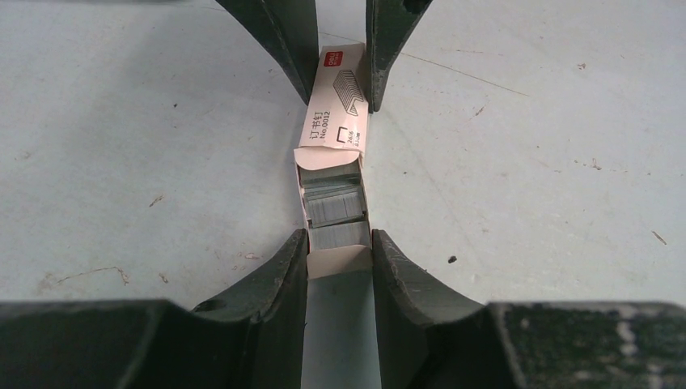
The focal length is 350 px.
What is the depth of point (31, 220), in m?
0.164
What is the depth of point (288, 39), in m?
0.122
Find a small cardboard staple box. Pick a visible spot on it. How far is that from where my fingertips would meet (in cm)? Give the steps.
Where the fingertips would meet: at (341, 237), depth ≈ 14.9 cm
Small cardboard staple box: at (334, 129), depth ≈ 14.8 cm
Ahead = object depth − fingertip depth = 14.8 − 14.9 = -0.1 cm
Right of the fingertips ≈ -0.3 cm
Down from the fingertips ≈ -4.6 cm
Distance = √(ahead² + right² + down²) = √((-0.1)² + (-0.3)² + (-4.6)²) = 4.6 cm
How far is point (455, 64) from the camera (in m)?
0.186
